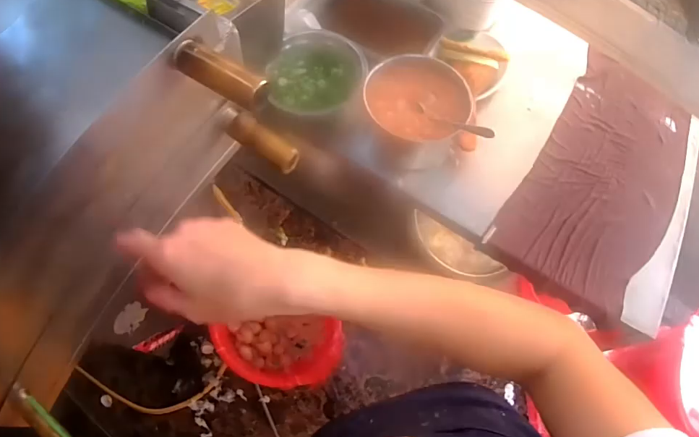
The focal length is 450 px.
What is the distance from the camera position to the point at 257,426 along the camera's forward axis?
131.8cm

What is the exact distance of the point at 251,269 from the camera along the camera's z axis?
0.276 meters

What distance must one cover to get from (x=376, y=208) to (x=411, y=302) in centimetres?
80.4

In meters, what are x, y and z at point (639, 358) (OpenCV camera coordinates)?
(0.692, 0.365, 0.886)

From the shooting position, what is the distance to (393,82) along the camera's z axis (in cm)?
69.4

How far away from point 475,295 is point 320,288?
116 millimetres

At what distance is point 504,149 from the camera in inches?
30.42

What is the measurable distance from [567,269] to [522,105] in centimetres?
34.3

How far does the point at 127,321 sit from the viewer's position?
0.844 meters

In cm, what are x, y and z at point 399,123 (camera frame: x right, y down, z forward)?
(7.7, -14.8, 68.4)

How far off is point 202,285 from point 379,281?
11.7 centimetres

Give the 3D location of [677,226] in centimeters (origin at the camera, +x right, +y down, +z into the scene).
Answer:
(66.4, 3.4, 73.3)

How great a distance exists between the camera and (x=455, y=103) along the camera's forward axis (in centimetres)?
70.5

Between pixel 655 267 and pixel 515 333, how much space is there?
0.615 m

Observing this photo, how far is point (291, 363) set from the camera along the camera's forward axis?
1232 mm

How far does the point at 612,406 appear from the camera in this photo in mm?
234

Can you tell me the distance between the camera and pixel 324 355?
1.108m
